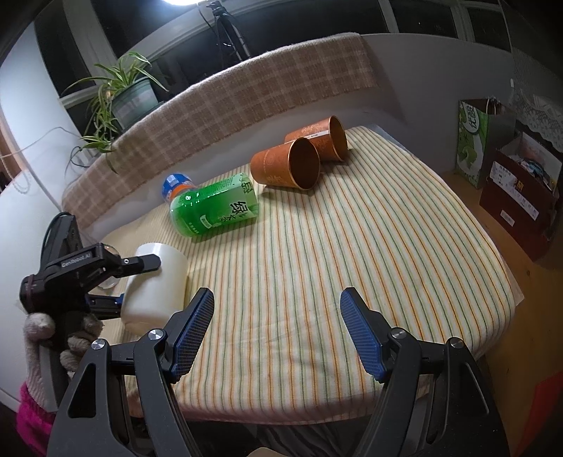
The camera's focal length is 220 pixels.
between the green tea bottle at (x=215, y=207) and the striped cloth at (x=352, y=246) which is further from camera
[a] the green tea bottle [b] the striped cloth
Answer:
a
Range to pixel (x=322, y=360)?
[a] 76mm [b] 292mm [c] 149mm
Answer:
c
Which of pixel (x=446, y=288) and pixel (x=350, y=220) is at the front, depth-wise?
[a] pixel (x=446, y=288) [b] pixel (x=350, y=220)
Answer:
a
Determine whether pixel (x=315, y=417) is positioned at a distance of less than 56mm from the camera.
[a] No [b] Yes
Answer:
a
Order pixel (x=454, y=300) and pixel (x=155, y=297) by distance to the camera: which is closest?
[a] pixel (x=454, y=300) [b] pixel (x=155, y=297)
Answer:
a
Tell me how far into the scene pixel (x=215, y=276) sits, measured from the camera.
[a] 251mm [b] 456mm
Answer:
a
What's the 3D distance the green tea bottle at (x=215, y=207) to pixel (x=155, y=297)?
[a] 135mm [b] 516mm [c] 264mm
Answer:
a
Could you work out the distance between the striped cloth at (x=352, y=246) and pixel (x=322, y=360)?
[a] 61mm [b] 115mm [c] 33mm [d] 217mm
Answer:
b
